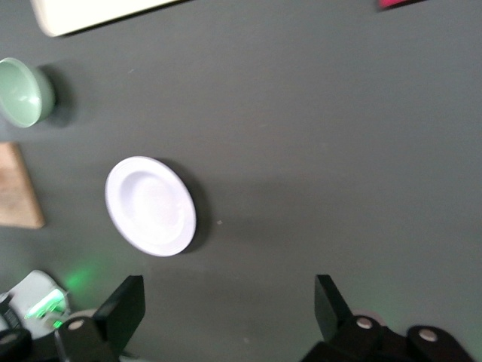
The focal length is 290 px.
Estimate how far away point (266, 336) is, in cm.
64.0
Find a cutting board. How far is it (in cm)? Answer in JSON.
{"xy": [20, 211], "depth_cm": 81.9}
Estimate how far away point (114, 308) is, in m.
0.120
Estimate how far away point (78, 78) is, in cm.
59.8
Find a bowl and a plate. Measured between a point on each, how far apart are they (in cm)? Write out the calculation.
Bowl: at (27, 97), depth ~ 64.3 cm
Plate: at (149, 203), depth ~ 62.2 cm
Gap in the image plane ~ 36.5 cm
Depth gap = 64.3 - 62.2 = 2.1 cm
Straight-line distance = sqrt(gap in the image plane**2 + depth gap**2) = sqrt(36.5**2 + 2.1**2) = 36.6 cm
